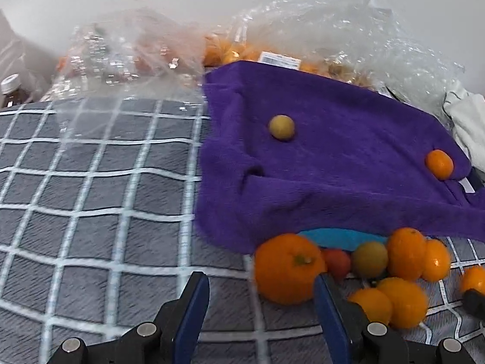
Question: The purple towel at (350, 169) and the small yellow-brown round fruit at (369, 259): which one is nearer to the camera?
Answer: small yellow-brown round fruit

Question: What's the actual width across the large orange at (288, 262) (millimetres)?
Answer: 40

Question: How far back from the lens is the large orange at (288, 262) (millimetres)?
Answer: 136

